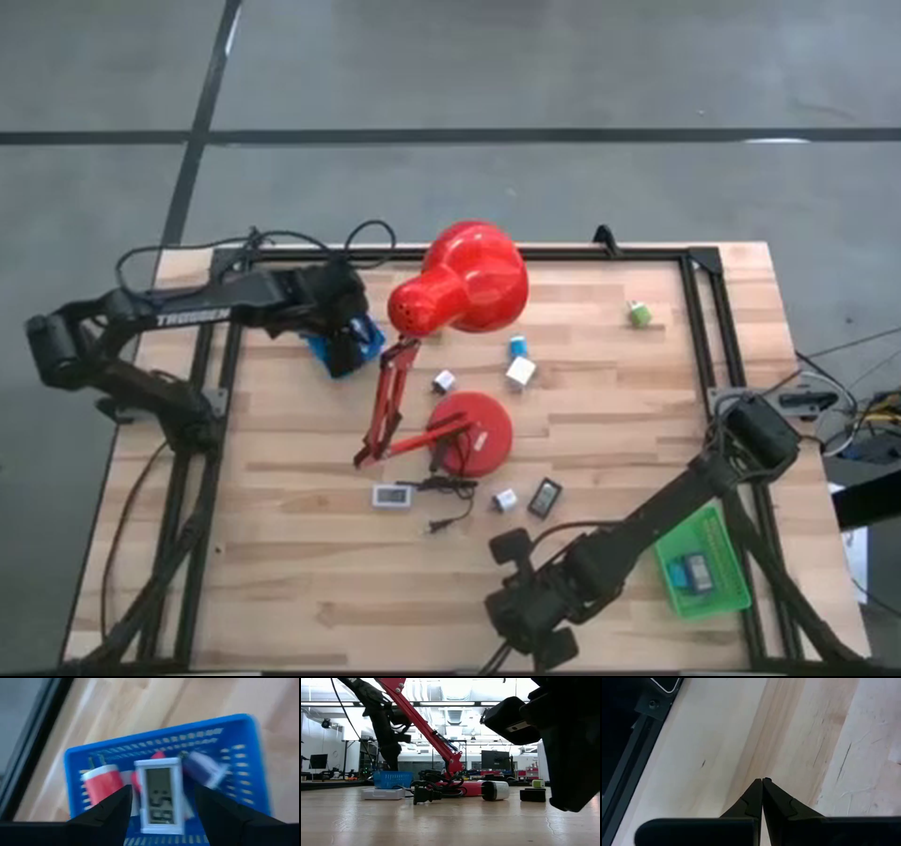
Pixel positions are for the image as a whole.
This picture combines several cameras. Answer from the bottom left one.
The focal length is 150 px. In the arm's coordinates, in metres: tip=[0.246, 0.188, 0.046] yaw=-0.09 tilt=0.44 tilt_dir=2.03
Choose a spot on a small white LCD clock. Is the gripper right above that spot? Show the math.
Small white LCD clock: pixel (159, 794)
Spot straight below the gripper: (166, 787)
Error right in the image: about -0.007 m
Error up in the image: about -0.006 m
Image right, in the arm's axes = (cos(yaw), sin(yaw)) = (cos(-0.09), sin(-0.09)) = (0.996, -0.090)
Image up, in the arm's axes = (-sin(yaw), cos(yaw)) = (0.090, 0.996)
Move = error right * image right + error up * image up = -0.007 * (0.996, -0.090) + (-0.006) * (0.090, 0.996) = (-0.008, -0.005) m
Goal = tip + move = (0.246, 0.188) + (-0.008, -0.005) = (0.238, 0.183) m
Length of the move = sqrt((-0.008)^2 + (-0.005)^2) = 0.009 m
Lined up (within 0.02 m)? 0.009 < 0.02, so yes
